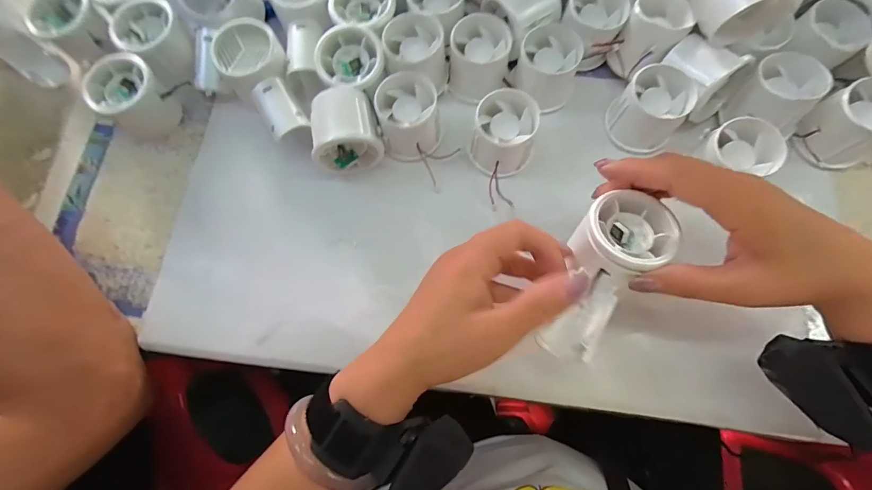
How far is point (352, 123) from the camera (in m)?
0.323
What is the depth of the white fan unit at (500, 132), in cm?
34.1
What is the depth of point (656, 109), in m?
0.320
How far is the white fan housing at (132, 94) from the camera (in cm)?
36.4
